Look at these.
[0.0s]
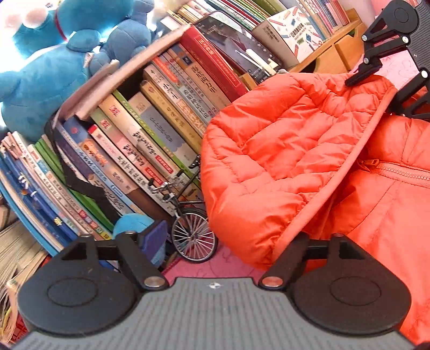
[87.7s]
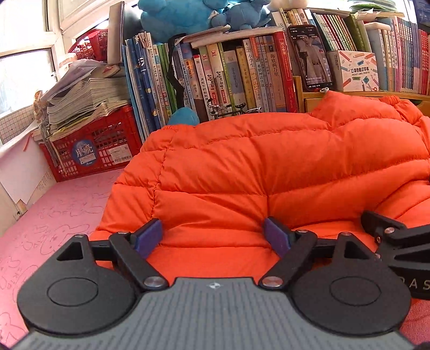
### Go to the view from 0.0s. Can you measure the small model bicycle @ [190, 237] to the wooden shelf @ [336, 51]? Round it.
I get 45 centimeters.

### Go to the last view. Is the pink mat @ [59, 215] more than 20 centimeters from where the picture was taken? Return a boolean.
true

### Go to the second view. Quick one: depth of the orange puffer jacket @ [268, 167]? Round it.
16 centimeters or so.

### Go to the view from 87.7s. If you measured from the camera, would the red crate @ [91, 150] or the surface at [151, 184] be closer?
I'd say the surface at [151, 184].

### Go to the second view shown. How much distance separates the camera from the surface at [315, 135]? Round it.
It's 16 centimeters away.

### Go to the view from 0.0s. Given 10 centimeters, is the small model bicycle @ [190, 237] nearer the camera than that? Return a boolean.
false

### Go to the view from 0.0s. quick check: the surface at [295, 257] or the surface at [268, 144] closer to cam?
Going with the surface at [295, 257].

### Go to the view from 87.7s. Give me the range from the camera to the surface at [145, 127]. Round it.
43 centimeters.

